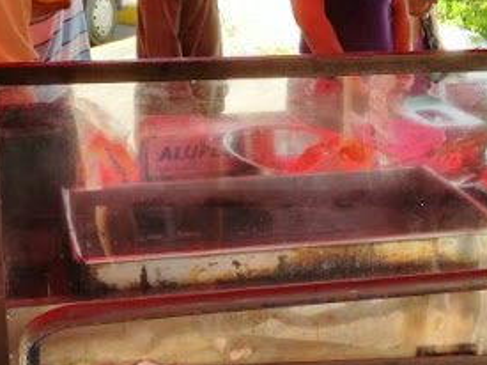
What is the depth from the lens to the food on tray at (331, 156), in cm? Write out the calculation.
Edge pixels: (288, 164), (375, 160)
True span parallel to the image plane ≈ 17.0 cm
Span in the image = sqrt((375 - 288)^2 + (164 - 160)^2) = 87 px
Focal length ≈ 940 px
Distance = focal length * true span / span in the image = 940 * 17.0 / 87 = 183.7 cm
